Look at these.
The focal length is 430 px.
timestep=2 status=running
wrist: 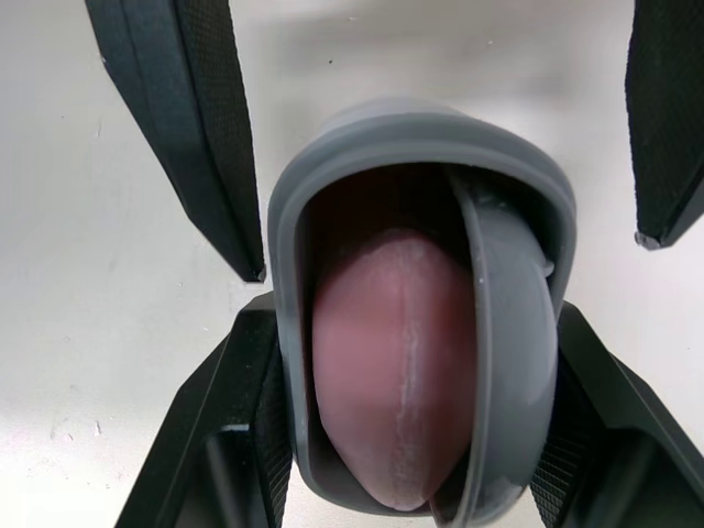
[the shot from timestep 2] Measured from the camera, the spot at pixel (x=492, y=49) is 0.127 meters away.
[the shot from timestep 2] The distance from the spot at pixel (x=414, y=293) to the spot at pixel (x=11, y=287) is 0.150 meters.
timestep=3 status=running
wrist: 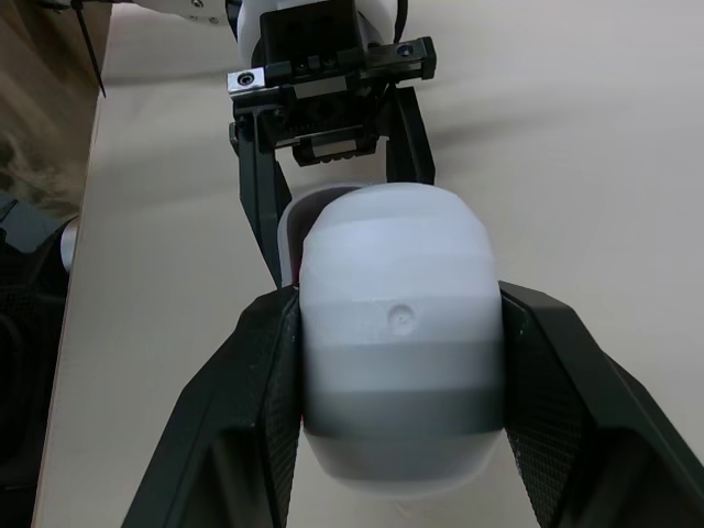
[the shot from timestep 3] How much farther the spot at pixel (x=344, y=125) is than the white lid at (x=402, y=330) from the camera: 0.087 meters.
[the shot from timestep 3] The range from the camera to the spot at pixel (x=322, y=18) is 0.139 meters.
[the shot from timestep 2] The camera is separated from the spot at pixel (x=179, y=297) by 0.139 meters.
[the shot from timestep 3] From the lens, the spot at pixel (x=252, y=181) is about 0.141 meters away.
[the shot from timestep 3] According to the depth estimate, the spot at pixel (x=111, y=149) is 0.253 meters from the camera.
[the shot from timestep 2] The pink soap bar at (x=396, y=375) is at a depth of 0.055 meters.
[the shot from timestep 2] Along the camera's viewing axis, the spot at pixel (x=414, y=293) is 0.055 meters out.
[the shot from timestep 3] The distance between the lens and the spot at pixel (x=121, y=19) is 0.289 meters.
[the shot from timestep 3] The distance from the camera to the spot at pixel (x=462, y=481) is 0.081 meters.
